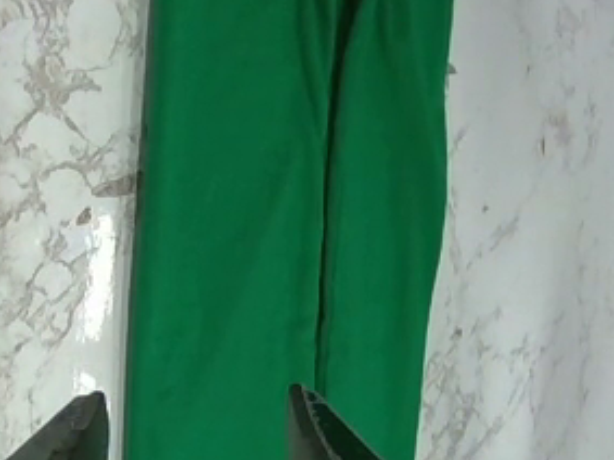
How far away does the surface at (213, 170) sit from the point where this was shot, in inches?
The surface at (213, 170) sits about 14.9in away.

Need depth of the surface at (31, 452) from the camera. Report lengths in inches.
4.1in or so.

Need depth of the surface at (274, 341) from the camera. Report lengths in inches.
Looks like 16.5in.

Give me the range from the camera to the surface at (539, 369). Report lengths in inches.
The depth is 25.5in.

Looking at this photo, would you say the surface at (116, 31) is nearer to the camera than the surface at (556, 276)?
Yes

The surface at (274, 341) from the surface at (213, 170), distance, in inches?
Around 3.7in, point to point.

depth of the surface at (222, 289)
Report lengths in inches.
The surface at (222, 289) sits about 15.3in away.

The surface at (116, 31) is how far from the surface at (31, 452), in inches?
roughly 10.4in

